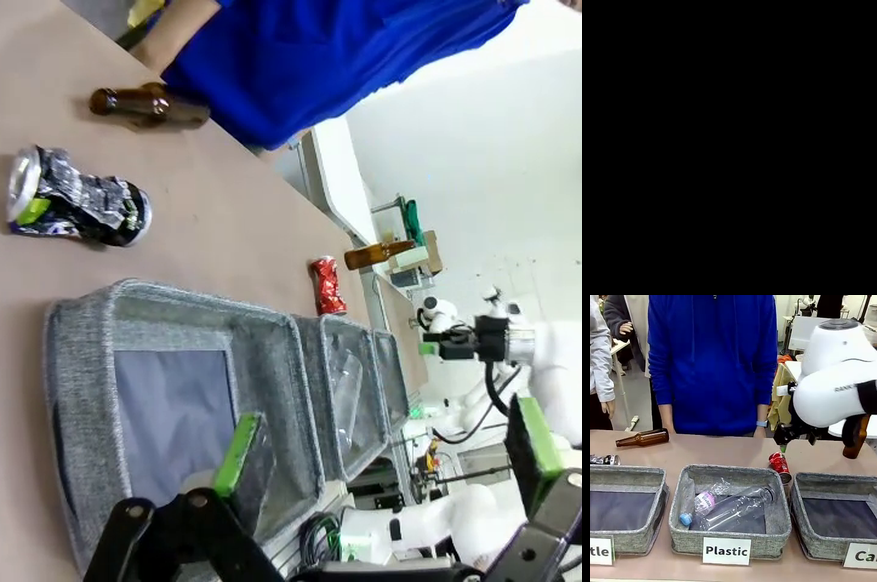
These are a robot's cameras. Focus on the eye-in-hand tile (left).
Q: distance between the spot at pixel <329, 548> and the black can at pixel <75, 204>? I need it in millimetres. 895 mm
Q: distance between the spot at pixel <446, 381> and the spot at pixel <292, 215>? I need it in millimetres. 2763 mm
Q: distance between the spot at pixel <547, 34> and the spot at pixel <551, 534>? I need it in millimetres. 2660 mm
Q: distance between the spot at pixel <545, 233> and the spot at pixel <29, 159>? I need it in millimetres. 3801 mm
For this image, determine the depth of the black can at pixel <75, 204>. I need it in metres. 0.300 m
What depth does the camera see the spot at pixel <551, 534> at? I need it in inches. 2.7 in
